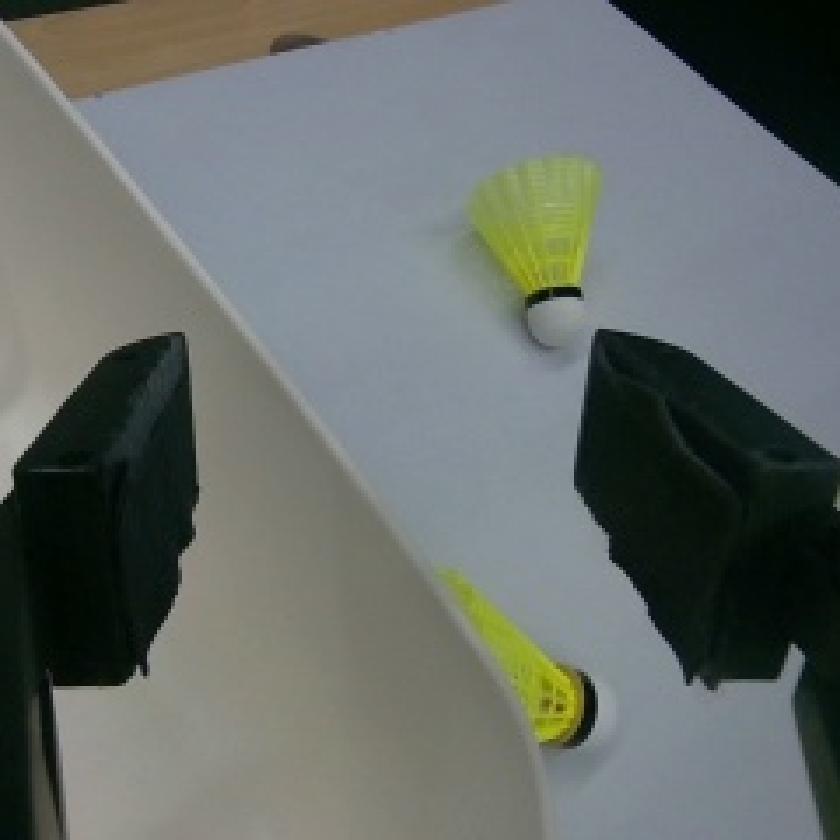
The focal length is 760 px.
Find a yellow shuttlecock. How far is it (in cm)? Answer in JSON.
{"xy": [533, 201], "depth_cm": 34.6}
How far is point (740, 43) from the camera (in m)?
0.580
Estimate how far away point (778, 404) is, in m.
0.381
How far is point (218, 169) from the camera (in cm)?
38.7
